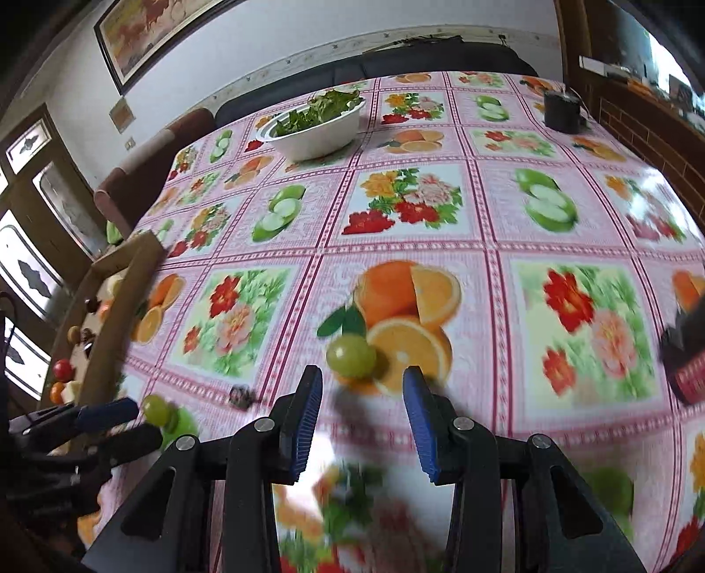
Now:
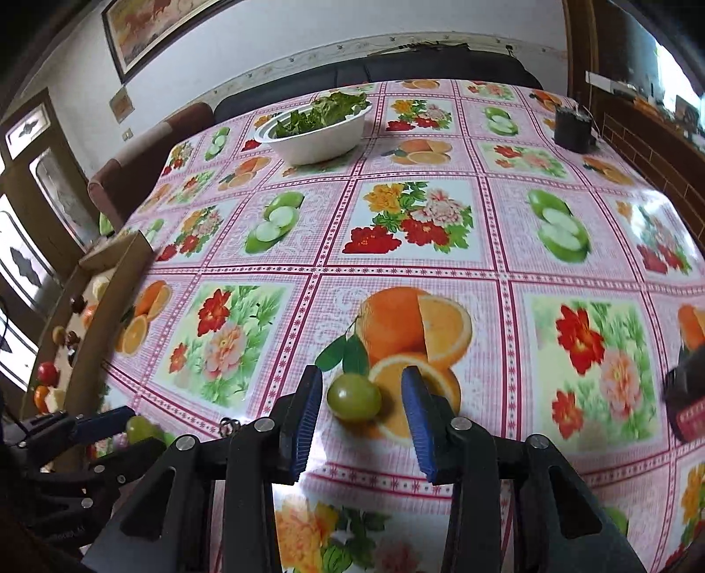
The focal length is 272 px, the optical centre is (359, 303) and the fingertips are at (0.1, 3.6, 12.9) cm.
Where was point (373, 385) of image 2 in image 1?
[370, 347]
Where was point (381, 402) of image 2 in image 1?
[376, 359]
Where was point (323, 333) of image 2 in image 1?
[324, 305]
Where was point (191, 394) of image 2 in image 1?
[204, 369]
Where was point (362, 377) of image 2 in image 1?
[360, 338]
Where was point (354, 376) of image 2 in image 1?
[352, 337]
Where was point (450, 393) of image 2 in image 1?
[441, 350]
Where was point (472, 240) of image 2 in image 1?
[461, 217]
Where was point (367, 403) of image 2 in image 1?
[363, 359]
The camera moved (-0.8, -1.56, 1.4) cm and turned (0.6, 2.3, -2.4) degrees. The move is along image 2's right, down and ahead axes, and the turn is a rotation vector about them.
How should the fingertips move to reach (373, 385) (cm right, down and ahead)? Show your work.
In image 1: (370, 347)
Lens distortion: too large to triangulate
Depth: about 11.8 cm
Right of the camera = (x - centre x) * depth / focal length = (373 - 359) * 11.8 / 272 = 0.6 cm
Down from the camera = (y - centre y) * depth / focal length = (385 - 303) * 11.8 / 272 = 3.6 cm
Offset = (right, down, depth) - fingertips = (0.6, 3.6, 11.8) - (0.1, 3.6, 12.9) = (0.5, 0.0, -1.1) cm
If I closed now, would that point be between the fingertips? yes
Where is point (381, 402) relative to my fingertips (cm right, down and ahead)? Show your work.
In image 1: (376, 359)
Lens distortion: too large to triangulate
Depth: about 11.8 cm
Right of the camera: about 1.0 cm
Down from the camera: about 4.5 cm
Offset = (right, down, depth) - fingertips = (1.0, 4.5, 11.8) - (0.1, 3.6, 12.9) = (0.9, 0.9, -1.1) cm
If I closed now, would that point be between the fingertips? yes
